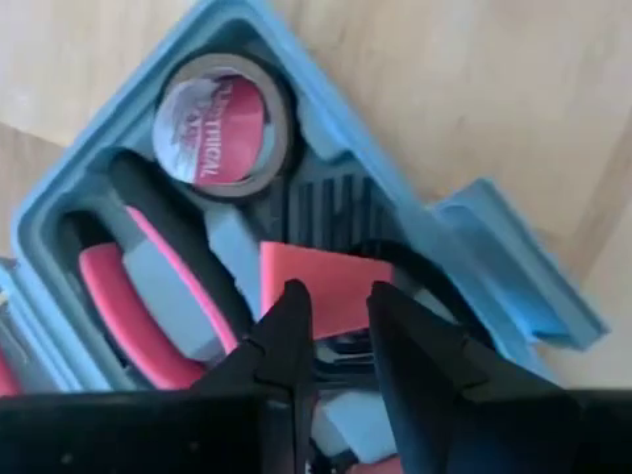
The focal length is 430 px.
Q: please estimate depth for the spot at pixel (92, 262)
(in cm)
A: The depth is 13.6 cm.
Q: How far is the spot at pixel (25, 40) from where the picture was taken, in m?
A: The depth is 0.166 m.
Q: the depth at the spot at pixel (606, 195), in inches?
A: The depth is 4.6 in.
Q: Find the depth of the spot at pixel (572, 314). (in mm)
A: It's about 86 mm away.
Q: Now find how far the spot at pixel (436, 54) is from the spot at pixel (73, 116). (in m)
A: Approximately 0.136 m.
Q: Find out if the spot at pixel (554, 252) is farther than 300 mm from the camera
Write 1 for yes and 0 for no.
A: 0
